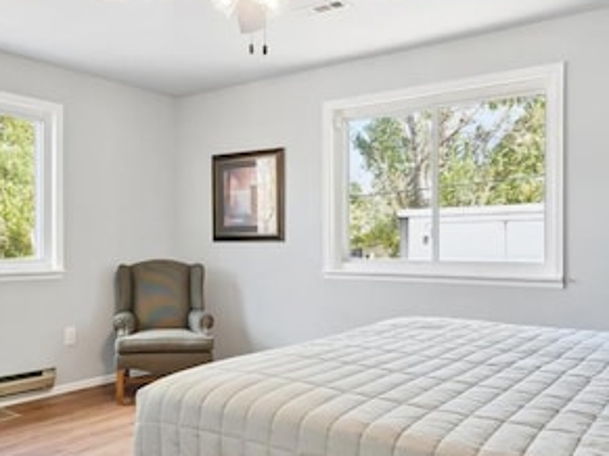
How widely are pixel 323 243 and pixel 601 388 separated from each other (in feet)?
9.76

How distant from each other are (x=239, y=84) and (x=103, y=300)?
6.98ft

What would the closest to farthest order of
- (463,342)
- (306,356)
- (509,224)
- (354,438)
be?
1. (354,438)
2. (306,356)
3. (463,342)
4. (509,224)

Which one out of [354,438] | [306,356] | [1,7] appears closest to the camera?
[354,438]

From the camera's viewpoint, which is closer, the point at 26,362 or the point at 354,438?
the point at 354,438

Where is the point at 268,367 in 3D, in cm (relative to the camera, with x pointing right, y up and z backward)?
(-12, -45, -192)

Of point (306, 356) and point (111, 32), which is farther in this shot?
point (111, 32)

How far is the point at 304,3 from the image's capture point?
11.3 feet

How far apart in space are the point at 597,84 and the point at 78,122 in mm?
3571

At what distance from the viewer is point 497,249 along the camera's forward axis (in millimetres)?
4124

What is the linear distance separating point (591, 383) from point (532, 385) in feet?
0.61

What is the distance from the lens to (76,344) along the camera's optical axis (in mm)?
4557

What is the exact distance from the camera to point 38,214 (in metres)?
4.44

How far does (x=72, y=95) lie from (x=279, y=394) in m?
3.75

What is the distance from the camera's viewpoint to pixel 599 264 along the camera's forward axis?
3.72 m

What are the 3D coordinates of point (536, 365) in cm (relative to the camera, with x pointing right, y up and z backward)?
(77, -47, -214)

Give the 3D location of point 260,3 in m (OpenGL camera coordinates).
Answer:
(-0.19, 0.91, -2.48)

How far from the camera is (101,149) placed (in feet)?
15.8

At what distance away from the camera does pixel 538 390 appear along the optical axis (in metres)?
1.77

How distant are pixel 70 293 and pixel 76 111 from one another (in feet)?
4.68

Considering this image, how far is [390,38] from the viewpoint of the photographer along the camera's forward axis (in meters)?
4.12

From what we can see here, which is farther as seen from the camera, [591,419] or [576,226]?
[576,226]

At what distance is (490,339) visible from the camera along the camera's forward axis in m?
2.65
